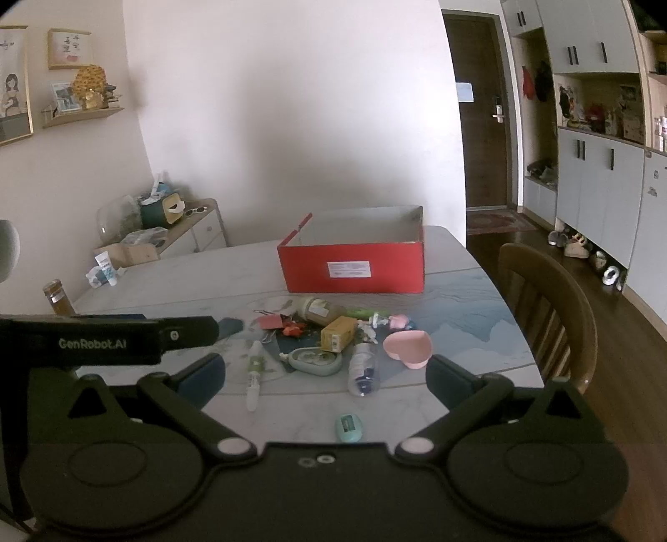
> Camera-to-point at <496, 204> range (metres)?
Roughly 2.82 m from the viewpoint.
> depth of the point at <273, 124>
Answer in metres.
I'd estimate 1.28 m.
> What distance separates the point at <214, 187> from the point at <273, 124> (metres)?
It's about 0.44 m.
> From this vantage point, how far off is the point at <214, 187> (metres)?
Somewhere near 1.45 m.
> Can you tell how far the point at <358, 331> is from the camera (metres)?
That's 0.46 m.
> How do the point at <359, 28> and the point at <547, 104> compare, which is closer to the camera?
The point at <359, 28> is closer.
> How far apart, point to point, are the point at <358, 331> and the point at <156, 169> (metres)?
approx 1.52 m
